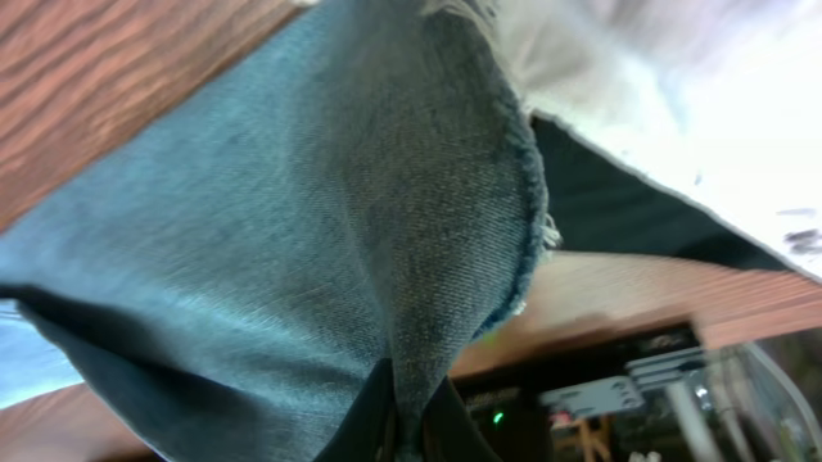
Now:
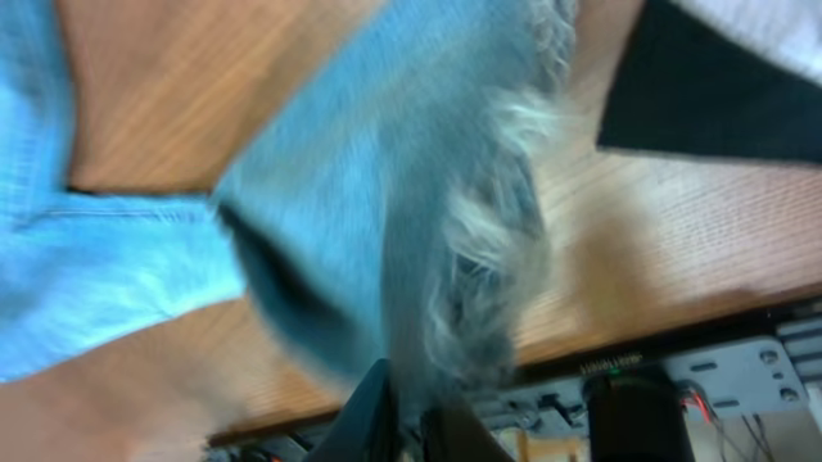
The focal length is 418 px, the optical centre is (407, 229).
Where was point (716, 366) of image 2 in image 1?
[579, 393]
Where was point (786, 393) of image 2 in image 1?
[630, 401]
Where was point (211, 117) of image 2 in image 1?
out of view
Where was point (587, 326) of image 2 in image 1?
[471, 361]
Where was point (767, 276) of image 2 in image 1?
[622, 319]
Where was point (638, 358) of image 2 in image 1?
[517, 390]
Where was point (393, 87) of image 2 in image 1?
[226, 189]
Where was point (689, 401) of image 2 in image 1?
[556, 416]
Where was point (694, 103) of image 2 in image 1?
[574, 207]
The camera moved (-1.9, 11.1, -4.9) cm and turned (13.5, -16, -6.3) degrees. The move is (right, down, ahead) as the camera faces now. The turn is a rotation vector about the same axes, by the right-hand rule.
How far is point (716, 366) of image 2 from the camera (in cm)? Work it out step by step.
Same point in image 1: (579, 393)
Lens distortion: small
Corrected for the turn = (579, 393) rotated by (-13.5, 16, 6.3) degrees = (748, 603)
Parallax in y = 603 − 366 = 237 px
Pixels from centre = 603 − 229 = 374 px
Depth = (focal length × move down − pixels from centre × move ahead) / parallax = (418 × 11.1 − 374 × (-4.9)) / 237 = (4639.8 − (-1832.6)) / 237 = 6472.4 / 237 = 27.3 cm
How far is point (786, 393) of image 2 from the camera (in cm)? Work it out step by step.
Same point in image 1: (630, 401)
Lens distortion: small
Corrected for the turn = (630, 401) rotated by (-13.5, 16, 6.3) degrees = (836, 641)
Parallax in y = 641 − 393 = 248 px
Pixels from centre = 641 − 229 = 412 px
Depth = (focal length × move down − pixels from centre × move ahead) / parallax = (418 × 11.1 − 412 × (-4.9)) / 248 = (4639.8 − (-2018.8)) / 248 = 6658.6 / 248 = 26.8 cm
